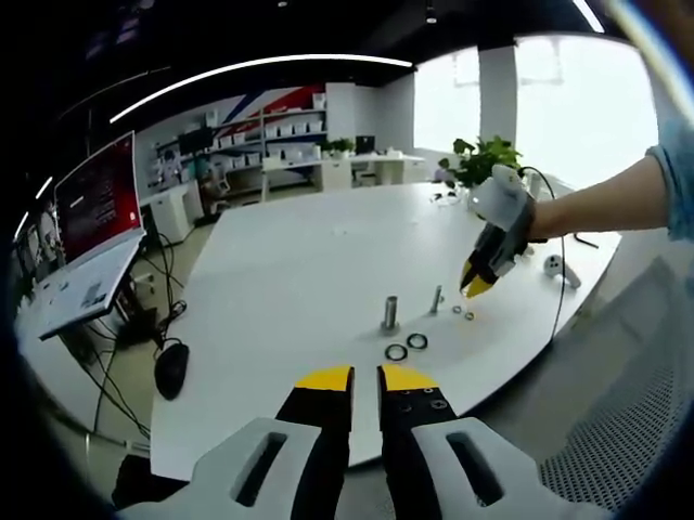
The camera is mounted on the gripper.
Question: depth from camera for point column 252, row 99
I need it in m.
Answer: 4.02 meters

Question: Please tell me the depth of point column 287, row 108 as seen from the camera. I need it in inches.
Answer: 174 inches

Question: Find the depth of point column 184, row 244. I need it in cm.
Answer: 261 centimeters

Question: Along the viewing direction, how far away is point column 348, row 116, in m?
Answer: 4.76 meters

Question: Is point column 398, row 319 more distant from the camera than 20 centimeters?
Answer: yep

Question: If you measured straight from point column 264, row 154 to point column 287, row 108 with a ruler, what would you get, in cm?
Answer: 130 centimeters

